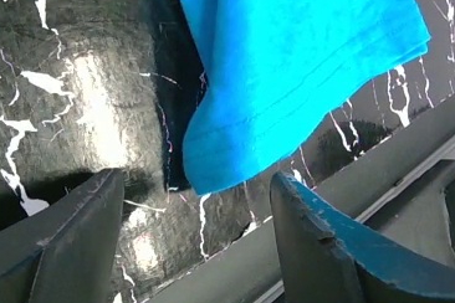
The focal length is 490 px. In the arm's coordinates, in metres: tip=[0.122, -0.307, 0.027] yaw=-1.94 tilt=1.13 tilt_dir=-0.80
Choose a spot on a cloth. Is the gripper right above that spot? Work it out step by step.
Cloth: at (301, 10)
Going straight down, the gripper lands at: (154, 187)
Gap right in the image ≈ 0.063 m
Gap up in the image ≈ 0.073 m
Image right, in the arm's axes = (cos(yaw), sin(yaw)) = (cos(-1.94), sin(-1.94)) = (-0.361, -0.933)
Image up, in the arm's axes = (-sin(yaw), cos(yaw)) = (0.933, -0.361)
Move = gap right × image right + gap up × image up = 0.063 × (-0.361, -0.933) + 0.073 × (0.933, -0.361) = (0.045, -0.085) m
Target = tip + move = (0.122, -0.307) + (0.045, -0.085) = (0.167, -0.392) m
Distance to move = √(0.045² + (-0.085)²) = 0.096 m
Lined up (within 0.02 m)? 0.096 ≥ 0.02, so no
